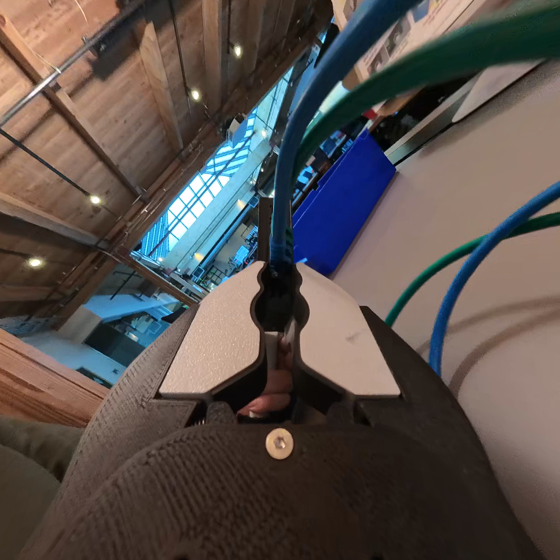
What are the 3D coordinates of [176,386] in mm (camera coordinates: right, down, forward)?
(-29, 30, 65)

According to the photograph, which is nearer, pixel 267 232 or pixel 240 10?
pixel 267 232

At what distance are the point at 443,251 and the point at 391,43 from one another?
336 millimetres

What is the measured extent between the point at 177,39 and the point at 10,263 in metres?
4.00

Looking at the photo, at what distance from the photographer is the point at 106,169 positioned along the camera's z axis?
3.79m

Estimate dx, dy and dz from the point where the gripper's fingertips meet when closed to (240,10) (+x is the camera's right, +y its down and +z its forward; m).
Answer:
(-0.674, -4.556, 3.832)

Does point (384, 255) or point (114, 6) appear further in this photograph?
point (114, 6)

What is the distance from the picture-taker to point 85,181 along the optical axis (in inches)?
141.06

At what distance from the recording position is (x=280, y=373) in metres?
0.21

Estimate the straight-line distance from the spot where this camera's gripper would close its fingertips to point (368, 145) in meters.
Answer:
0.42

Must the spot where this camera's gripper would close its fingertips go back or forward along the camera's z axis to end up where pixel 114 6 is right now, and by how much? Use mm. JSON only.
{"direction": "forward", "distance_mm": 2274}

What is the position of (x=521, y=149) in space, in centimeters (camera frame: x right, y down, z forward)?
(21.5, -11.6, 20.9)

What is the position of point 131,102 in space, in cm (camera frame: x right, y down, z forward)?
(-213.8, -255.7, 338.0)

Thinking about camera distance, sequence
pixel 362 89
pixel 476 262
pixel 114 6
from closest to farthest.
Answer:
pixel 362 89, pixel 476 262, pixel 114 6

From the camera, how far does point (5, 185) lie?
2654 mm

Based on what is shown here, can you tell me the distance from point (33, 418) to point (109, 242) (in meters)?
5.24

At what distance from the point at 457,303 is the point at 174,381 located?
0.595 ft

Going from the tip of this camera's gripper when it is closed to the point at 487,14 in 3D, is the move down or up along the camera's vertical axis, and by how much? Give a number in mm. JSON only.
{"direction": "up", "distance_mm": 262}

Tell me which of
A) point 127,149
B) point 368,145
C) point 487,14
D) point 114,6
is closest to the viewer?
point 487,14

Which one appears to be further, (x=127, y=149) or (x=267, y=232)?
(x=127, y=149)

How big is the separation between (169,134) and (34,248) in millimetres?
2945

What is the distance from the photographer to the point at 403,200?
35.5 cm

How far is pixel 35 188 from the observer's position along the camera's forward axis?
9.769 feet

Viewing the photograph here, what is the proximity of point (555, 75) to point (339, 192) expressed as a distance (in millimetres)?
254

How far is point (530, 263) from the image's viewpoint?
0.14m

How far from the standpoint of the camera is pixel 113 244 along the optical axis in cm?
482.2

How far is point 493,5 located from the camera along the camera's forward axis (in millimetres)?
232
